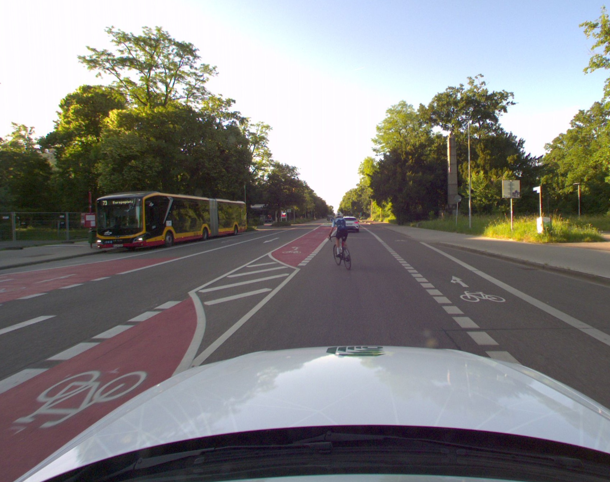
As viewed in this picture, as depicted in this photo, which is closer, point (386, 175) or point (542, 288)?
point (542, 288)

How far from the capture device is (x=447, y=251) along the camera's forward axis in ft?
48.2

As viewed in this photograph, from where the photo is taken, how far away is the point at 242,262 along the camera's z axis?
12.0m

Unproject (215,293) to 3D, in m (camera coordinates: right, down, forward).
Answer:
(-1.72, 1.02, 7.30)

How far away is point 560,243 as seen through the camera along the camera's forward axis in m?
14.6

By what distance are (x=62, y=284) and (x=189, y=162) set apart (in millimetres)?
29552

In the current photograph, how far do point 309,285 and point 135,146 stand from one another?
3190 centimetres

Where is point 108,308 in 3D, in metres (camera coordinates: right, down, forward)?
(-3.29, 1.11, 6.53)

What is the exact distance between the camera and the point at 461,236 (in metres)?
21.6

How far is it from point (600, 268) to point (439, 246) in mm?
8618

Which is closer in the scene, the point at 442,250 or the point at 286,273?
the point at 286,273

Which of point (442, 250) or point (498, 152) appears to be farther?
point (498, 152)

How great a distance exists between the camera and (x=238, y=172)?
1676 inches

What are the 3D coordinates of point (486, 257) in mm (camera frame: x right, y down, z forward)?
(6777, 630, 12164)

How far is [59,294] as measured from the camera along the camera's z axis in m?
8.19

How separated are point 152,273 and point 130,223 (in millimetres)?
12433

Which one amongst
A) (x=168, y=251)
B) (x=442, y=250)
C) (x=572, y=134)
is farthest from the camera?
(x=572, y=134)

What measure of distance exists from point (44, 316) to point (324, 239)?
17.4 meters

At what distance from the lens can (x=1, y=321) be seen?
6190mm

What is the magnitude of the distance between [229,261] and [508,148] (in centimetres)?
4121

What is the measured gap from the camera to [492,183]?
3804 cm

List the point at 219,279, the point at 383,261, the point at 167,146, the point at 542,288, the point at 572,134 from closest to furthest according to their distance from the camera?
the point at 542,288 < the point at 219,279 < the point at 383,261 < the point at 167,146 < the point at 572,134

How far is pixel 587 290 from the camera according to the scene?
6.53 metres
